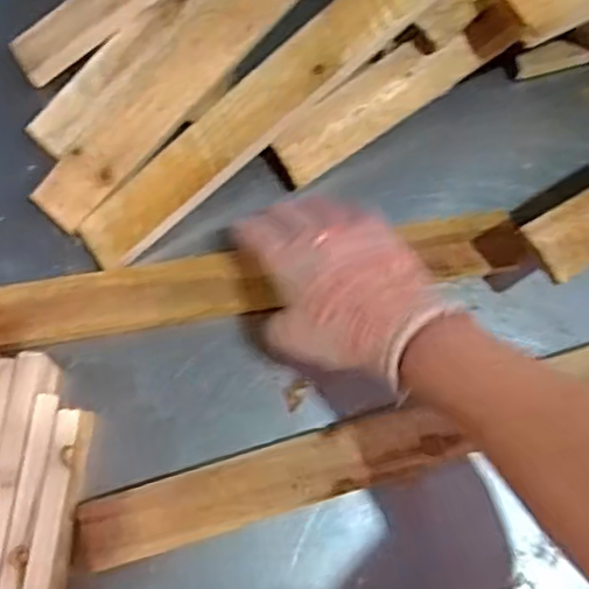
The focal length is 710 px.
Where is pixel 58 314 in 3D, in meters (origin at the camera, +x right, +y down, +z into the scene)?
(-0.185, 0.016, 0.540)

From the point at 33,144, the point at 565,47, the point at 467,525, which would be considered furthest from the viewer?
the point at 565,47

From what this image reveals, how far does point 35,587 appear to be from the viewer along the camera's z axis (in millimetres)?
452

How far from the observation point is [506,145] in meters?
0.660

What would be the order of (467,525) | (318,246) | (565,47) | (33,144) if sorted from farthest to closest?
(565,47), (33,144), (467,525), (318,246)

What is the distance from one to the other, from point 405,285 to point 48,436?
10.40 inches

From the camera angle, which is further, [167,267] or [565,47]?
[565,47]

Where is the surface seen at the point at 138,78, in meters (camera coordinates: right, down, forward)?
(-0.136, -0.187, 0.602)

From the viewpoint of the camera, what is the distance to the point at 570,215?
555 mm

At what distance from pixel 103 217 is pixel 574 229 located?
1.189 ft

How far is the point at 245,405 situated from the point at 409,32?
335 millimetres

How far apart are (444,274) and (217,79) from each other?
249 millimetres

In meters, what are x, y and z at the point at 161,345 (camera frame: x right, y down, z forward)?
(-0.106, 0.041, 0.552)

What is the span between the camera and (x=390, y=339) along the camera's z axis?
0.431 meters

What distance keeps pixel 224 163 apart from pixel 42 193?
152 millimetres

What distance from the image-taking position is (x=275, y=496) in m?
0.514

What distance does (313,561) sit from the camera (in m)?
0.518

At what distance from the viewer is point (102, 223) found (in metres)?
0.562

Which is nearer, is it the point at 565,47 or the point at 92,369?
the point at 92,369

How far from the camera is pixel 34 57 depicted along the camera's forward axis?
0.601 meters

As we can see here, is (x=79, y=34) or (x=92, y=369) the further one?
(x=79, y=34)

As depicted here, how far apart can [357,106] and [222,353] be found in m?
0.231

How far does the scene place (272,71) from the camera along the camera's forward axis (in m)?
0.566
